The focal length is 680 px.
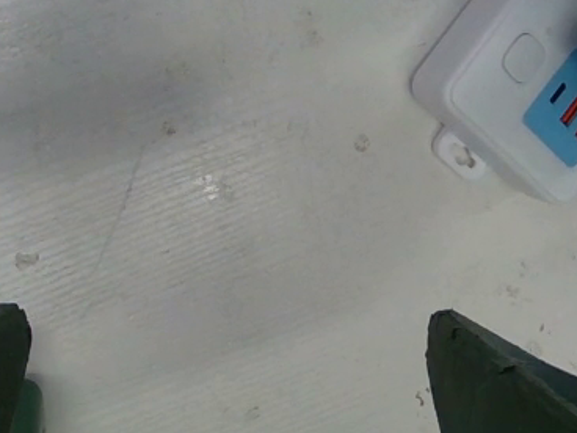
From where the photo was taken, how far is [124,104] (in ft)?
0.79

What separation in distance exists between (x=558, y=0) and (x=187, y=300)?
0.580 ft

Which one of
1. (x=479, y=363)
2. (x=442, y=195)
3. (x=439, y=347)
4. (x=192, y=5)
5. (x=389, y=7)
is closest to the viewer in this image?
(x=479, y=363)

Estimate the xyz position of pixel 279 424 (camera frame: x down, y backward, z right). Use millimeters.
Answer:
(94, -304, -4)

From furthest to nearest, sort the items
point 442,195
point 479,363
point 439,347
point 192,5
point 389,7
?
point 442,195 → point 389,7 → point 192,5 → point 439,347 → point 479,363

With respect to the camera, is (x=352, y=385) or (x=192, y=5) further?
(x=352, y=385)

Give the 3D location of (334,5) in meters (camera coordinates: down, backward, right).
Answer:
(-0.077, -0.254, 0.017)

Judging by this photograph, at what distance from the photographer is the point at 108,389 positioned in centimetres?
27.3

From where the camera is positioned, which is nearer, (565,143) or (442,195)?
(565,143)

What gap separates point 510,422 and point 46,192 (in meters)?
0.19

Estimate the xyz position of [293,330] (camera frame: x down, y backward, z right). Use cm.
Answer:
(4.9, -29.1, 0.2)

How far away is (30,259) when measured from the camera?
24.7 cm

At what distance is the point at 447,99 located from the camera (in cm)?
24.9

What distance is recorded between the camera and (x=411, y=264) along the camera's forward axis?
29.9 centimetres

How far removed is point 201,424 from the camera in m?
0.29

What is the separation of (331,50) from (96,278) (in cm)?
12.4

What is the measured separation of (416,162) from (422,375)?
0.10 m

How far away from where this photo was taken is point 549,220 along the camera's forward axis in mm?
315

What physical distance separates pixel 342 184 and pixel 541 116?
0.258 ft

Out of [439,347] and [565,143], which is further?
[565,143]

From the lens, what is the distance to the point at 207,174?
0.26 m

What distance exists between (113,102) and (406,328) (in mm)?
163

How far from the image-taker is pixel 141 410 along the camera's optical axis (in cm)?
28.0
